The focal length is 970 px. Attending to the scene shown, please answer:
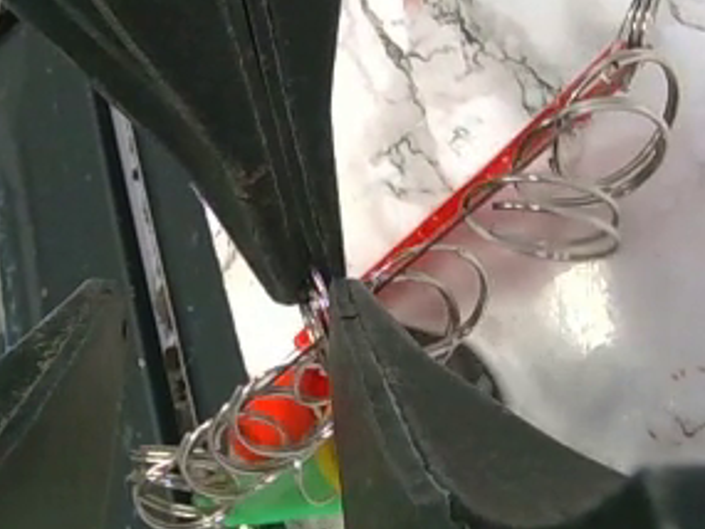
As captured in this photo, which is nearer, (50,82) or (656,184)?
(656,184)

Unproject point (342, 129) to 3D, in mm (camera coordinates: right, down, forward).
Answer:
(-3, -39, 280)

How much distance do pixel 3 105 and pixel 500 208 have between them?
233 millimetres

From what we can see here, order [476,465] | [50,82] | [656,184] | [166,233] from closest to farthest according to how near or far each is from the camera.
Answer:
[476,465] → [656,184] → [166,233] → [50,82]

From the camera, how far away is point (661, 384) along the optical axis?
215 mm

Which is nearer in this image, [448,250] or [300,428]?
[300,428]

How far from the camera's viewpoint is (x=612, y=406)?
220 millimetres

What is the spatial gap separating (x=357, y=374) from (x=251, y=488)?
111mm

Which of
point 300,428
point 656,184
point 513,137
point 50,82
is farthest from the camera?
point 50,82

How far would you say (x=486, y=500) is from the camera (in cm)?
7.1

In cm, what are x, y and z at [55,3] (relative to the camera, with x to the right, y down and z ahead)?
(-4.6, -4.1, 14.6)

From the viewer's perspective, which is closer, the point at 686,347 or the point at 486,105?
the point at 686,347

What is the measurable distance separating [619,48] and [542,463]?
17.3cm

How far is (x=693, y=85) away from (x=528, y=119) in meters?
0.040

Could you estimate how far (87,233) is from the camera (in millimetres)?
338

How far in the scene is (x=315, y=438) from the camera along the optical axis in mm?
197

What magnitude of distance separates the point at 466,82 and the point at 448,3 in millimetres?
25

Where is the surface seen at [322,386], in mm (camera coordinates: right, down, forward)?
(-6, 23, 190)

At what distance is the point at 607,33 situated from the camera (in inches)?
9.34

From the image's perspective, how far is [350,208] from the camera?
0.273 m

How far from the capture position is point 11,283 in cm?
35.4

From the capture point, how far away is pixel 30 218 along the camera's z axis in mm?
357

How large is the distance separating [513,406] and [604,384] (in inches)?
0.88
